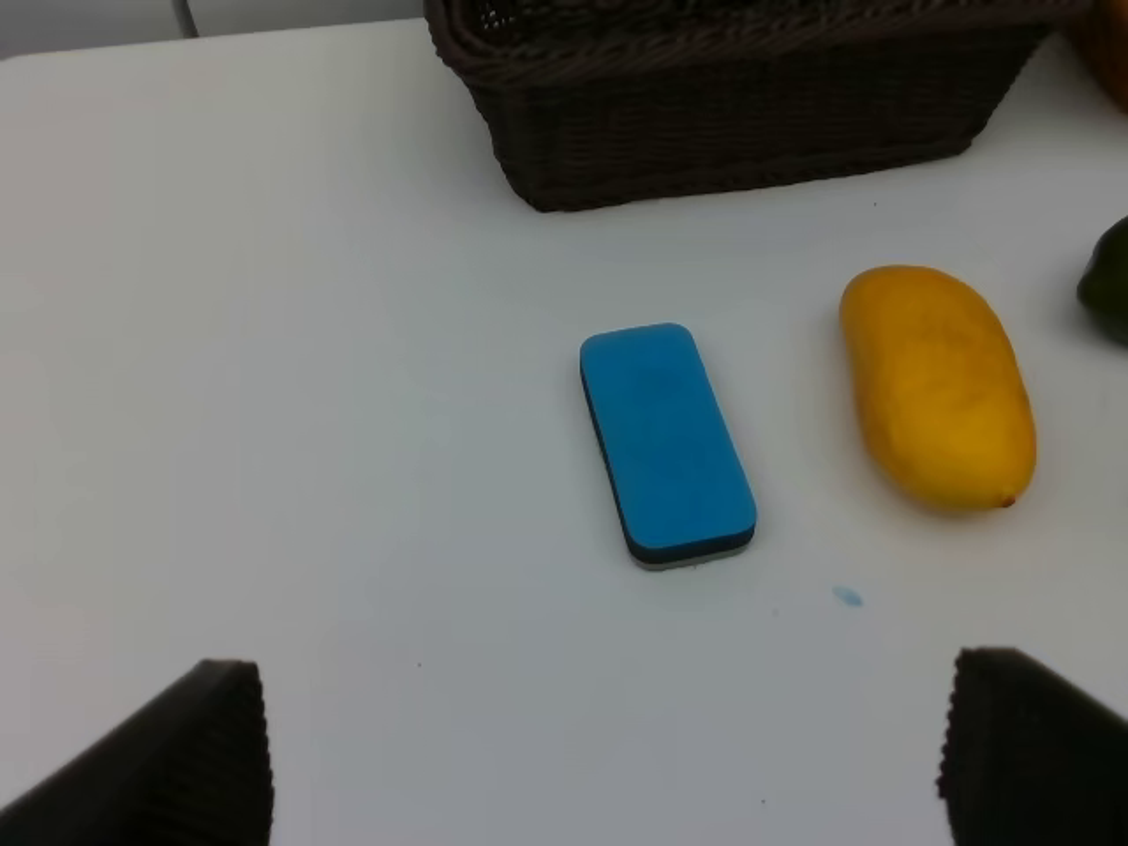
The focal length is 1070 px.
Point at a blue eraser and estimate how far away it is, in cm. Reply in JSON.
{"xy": [667, 445], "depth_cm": 41.6}
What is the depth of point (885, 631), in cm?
38.3
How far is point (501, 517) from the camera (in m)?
0.419
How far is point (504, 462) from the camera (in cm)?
43.4
